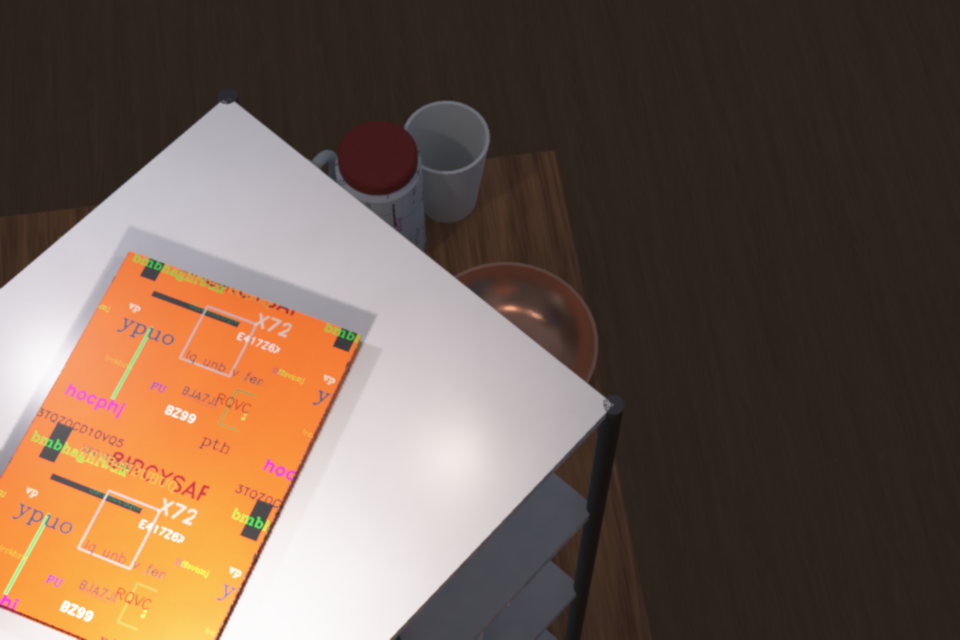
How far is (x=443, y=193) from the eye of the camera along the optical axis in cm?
151.0

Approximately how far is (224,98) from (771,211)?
1699 mm

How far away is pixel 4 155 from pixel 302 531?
6.261ft

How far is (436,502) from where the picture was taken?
0.931 m

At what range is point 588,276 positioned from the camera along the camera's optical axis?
2.587m

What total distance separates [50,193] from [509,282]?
1.335m

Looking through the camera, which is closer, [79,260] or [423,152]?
[79,260]

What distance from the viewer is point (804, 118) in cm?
271.9

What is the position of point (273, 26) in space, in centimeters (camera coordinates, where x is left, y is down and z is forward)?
(33.4, -47.5, 279.7)

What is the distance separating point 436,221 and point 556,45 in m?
1.274

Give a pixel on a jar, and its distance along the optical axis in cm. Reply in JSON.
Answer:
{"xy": [385, 176], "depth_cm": 141.2}

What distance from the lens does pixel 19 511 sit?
917 mm

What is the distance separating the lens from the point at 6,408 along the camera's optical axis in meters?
0.956

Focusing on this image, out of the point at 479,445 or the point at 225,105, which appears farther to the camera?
the point at 225,105

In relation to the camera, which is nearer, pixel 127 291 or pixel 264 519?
pixel 264 519

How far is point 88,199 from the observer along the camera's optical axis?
2.645 meters

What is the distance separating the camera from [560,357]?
1.498m

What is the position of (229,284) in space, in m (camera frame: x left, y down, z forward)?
(0.144, -0.020, 0.992)
